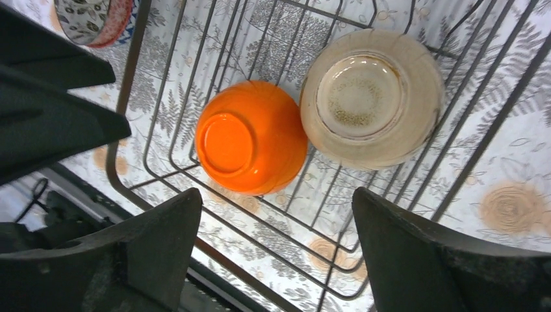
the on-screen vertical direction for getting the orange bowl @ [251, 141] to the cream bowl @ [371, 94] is up
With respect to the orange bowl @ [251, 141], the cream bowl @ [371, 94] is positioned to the right in the frame.
